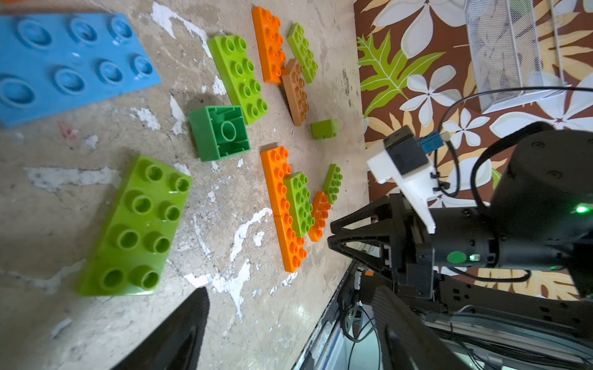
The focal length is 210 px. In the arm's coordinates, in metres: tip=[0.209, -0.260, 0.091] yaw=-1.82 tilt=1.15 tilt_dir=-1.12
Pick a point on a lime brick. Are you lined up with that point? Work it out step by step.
Lime brick: pixel (135, 224)
Where the gripper would land if lowered vertically: (187, 275)
Error right in the image ≈ -0.037 m
Error up in the image ≈ 0.032 m
Image right, in the arm's axes = (cos(yaw), sin(yaw)) = (cos(-1.82), sin(-1.82)) = (-0.247, -0.969)
Image up, in the arm's axes = (-sin(yaw), cos(yaw)) = (0.969, -0.247)
Move = error right * image right + error up * image up = -0.037 * (-0.247, -0.969) + 0.032 * (0.969, -0.247) = (0.040, 0.028) m
Goal = tip + move = (0.209, -0.260) + (0.040, 0.028) = (0.249, -0.232) m
Distance to move = sqrt(0.040^2 + 0.028^2) = 0.049 m
Lined up (within 0.02 m)? 0.049 >= 0.02, so no
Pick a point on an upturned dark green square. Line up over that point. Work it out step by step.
Upturned dark green square: pixel (219, 133)
Where the gripper would land if lowered vertically: (187, 275)
Error right in the image ≈ 0.001 m
Error up in the image ≈ 0.087 m
Image right, in the arm's axes = (cos(yaw), sin(yaw)) = (cos(-1.82), sin(-1.82)) = (-0.247, -0.969)
Image up, in the arm's axes = (-sin(yaw), cos(yaw)) = (0.969, -0.247)
Move = error right * image right + error up * image up = 0.001 * (-0.247, -0.969) + 0.087 * (0.969, -0.247) = (0.084, -0.022) m
Goal = tip + move = (0.209, -0.260) + (0.084, -0.022) = (0.293, -0.282) m
Distance to move = sqrt(0.084^2 + (-0.022)^2) = 0.087 m
Already lined up (within 0.02 m)? 0.087 >= 0.02, so no
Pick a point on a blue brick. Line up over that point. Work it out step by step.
Blue brick: pixel (64, 64)
Where the gripper would land if lowered vertically: (187, 275)
Error right in the image ≈ -0.069 m
Error up in the image ≈ 0.094 m
Image right, in the arm's axes = (cos(yaw), sin(yaw)) = (cos(-1.82), sin(-1.82)) = (-0.247, -0.969)
Image up, in the arm's axes = (-sin(yaw), cos(yaw)) = (0.969, -0.247)
Move = error right * image right + error up * image up = -0.069 * (-0.247, -0.969) + 0.094 * (0.969, -0.247) = (0.108, 0.044) m
Goal = tip + move = (0.209, -0.260) + (0.108, 0.044) = (0.317, -0.216) m
Distance to move = sqrt(0.108^2 + 0.044^2) = 0.117 m
Already lined up (within 0.02 m)? 0.117 >= 0.02, so no
